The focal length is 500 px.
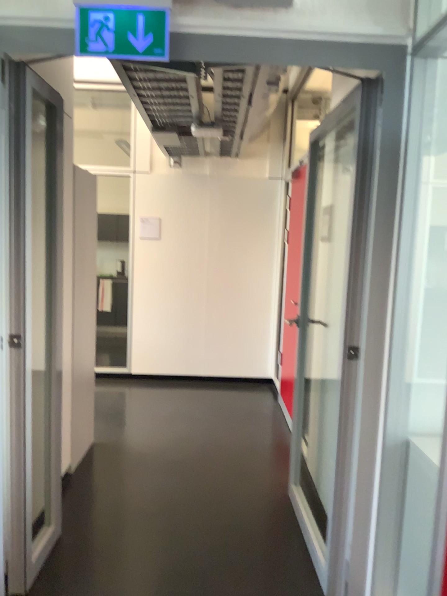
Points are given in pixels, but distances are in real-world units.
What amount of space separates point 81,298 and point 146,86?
134 centimetres

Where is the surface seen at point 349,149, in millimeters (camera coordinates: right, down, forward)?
(604, -712, 2398)

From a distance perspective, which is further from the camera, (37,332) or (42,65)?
(37,332)

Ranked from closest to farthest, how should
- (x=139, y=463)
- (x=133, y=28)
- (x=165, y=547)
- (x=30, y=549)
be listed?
(x=133, y=28), (x=30, y=549), (x=165, y=547), (x=139, y=463)

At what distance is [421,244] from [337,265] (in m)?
0.77

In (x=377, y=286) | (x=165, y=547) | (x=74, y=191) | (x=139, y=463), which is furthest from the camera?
(x=139, y=463)

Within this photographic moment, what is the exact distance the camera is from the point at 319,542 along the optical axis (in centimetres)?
230

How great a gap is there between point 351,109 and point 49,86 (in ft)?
4.07

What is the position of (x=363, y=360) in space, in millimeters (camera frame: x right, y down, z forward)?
(522, 243, 1865)

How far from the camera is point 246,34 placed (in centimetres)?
168

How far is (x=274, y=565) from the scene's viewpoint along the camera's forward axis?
2287 mm

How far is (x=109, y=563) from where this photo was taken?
2250 millimetres

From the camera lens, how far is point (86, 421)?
11.3 ft

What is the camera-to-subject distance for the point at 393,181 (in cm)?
175

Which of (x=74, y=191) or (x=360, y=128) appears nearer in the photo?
(x=360, y=128)

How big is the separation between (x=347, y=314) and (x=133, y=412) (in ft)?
9.02

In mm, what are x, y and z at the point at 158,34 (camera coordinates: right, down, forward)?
(-221, -873, 1655)

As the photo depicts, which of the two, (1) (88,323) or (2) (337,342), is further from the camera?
(1) (88,323)

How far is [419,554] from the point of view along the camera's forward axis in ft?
5.63

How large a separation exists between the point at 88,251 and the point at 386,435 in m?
2.20

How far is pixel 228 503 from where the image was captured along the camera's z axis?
282 cm

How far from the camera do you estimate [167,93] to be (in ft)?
8.66

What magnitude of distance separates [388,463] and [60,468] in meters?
1.53
